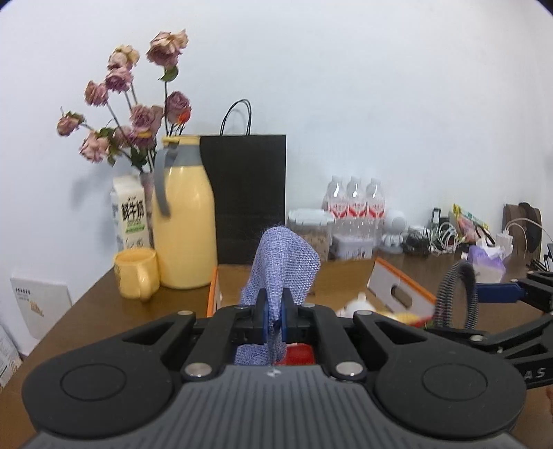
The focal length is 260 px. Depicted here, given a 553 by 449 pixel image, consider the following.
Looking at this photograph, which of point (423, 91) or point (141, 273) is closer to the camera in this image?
point (141, 273)

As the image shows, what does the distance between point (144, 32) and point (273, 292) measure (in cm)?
88.7

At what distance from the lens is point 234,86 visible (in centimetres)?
64.7

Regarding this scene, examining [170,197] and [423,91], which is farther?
[423,91]

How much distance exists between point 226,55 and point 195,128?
0.796 feet

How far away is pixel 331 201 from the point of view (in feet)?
2.40

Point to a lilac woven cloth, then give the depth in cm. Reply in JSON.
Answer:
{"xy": [283, 263], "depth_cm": 15.8}

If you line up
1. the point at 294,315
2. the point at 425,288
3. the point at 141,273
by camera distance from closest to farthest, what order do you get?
the point at 294,315
the point at 141,273
the point at 425,288

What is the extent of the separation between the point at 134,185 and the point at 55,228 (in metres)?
0.48

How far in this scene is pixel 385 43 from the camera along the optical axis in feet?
2.09

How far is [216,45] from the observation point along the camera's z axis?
0.60 meters

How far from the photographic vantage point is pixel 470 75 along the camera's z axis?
681 mm

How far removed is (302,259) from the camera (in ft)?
0.57

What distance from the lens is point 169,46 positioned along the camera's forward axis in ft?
1.12

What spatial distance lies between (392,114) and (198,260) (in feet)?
2.35

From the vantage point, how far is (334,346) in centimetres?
7.2

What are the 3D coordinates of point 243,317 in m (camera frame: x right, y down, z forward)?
(-0.013, 0.036, 0.103)

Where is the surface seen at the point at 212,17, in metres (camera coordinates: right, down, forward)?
(-0.191, -0.656, 0.573)
